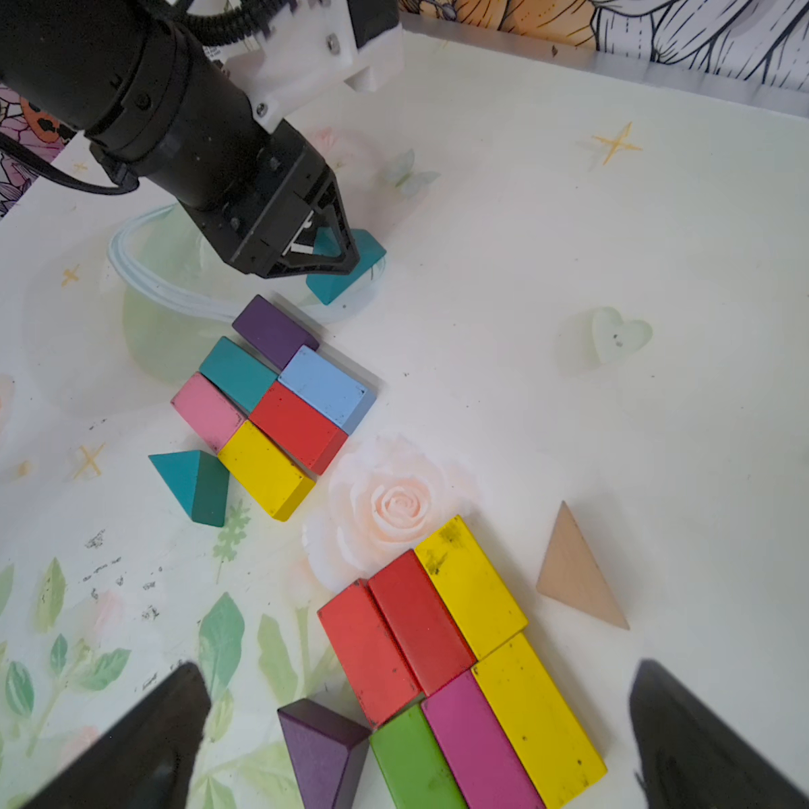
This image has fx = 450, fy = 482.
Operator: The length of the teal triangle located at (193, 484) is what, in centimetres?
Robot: 4.8
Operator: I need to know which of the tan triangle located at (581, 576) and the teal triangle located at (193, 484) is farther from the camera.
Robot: teal triangle
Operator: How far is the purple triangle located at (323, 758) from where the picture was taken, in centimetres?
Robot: 20.5
